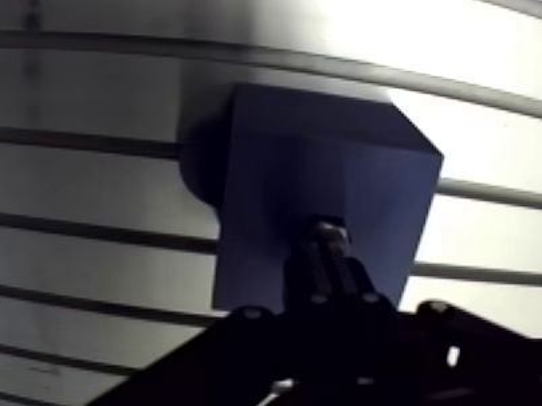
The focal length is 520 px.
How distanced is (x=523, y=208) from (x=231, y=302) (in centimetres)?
17.4

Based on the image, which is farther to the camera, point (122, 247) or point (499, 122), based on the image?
point (122, 247)

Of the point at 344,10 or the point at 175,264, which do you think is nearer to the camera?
the point at 344,10

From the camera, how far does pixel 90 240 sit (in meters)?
0.262

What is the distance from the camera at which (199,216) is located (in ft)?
0.843

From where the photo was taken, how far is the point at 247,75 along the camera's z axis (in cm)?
22.7

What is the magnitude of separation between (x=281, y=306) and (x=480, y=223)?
13.4 centimetres

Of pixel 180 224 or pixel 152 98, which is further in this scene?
pixel 180 224

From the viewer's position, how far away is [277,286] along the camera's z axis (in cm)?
19.0

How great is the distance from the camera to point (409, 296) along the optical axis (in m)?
0.284

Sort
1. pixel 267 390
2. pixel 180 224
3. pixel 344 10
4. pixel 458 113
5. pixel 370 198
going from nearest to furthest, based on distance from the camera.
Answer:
pixel 267 390 < pixel 370 198 < pixel 344 10 < pixel 458 113 < pixel 180 224

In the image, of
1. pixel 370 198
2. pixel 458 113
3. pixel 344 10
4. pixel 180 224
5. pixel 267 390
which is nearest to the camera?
pixel 267 390

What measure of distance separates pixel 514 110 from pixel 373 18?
0.090m

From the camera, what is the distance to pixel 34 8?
0.207 m

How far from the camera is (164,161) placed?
244mm

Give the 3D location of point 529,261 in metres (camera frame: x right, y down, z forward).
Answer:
(0.153, 0.034, 0.276)

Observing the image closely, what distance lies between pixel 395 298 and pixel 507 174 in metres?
0.108

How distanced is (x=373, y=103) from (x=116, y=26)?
0.397 feet

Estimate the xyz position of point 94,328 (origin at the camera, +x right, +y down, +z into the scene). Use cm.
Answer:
(-10.4, 7.5, 28.8)

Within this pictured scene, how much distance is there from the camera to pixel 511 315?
0.293 metres

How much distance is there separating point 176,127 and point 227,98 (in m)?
0.028

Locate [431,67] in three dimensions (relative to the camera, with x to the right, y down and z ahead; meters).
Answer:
(0.075, -0.063, 0.227)

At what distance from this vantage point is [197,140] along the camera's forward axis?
0.230 m
